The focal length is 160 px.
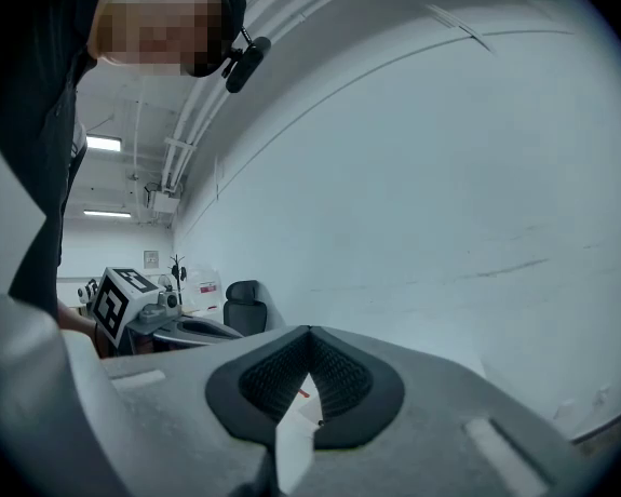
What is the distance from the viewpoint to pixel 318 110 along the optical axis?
82.9cm

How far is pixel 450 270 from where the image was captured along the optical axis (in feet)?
1.513

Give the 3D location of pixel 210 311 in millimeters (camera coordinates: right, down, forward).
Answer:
(-1098, 692, 1563)

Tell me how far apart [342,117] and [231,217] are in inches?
49.40

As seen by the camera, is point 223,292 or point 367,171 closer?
point 367,171

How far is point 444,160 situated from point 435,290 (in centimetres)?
48.3

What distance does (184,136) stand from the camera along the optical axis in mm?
1359

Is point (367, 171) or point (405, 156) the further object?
point (367, 171)

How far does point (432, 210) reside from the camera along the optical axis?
502mm

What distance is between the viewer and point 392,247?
600 millimetres

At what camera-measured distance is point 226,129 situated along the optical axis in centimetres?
173.6

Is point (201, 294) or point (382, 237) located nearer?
point (382, 237)

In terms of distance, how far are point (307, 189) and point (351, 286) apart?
0.565 m

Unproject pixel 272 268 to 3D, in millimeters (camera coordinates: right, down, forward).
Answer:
(-250, 132, 1060)

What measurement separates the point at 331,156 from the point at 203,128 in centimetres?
156.7

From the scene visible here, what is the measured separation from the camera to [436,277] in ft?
1.616

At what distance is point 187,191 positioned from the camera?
9.323 ft

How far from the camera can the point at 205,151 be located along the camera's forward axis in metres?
2.246

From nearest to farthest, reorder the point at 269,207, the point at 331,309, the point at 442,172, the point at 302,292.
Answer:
the point at 442,172
the point at 331,309
the point at 302,292
the point at 269,207

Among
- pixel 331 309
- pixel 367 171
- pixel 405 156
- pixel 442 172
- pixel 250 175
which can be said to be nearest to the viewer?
pixel 442 172

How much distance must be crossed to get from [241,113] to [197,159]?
5.962 feet

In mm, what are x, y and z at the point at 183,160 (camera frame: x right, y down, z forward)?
(-1703, -1167, 1690)

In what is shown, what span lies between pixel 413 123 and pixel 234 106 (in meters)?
2.304
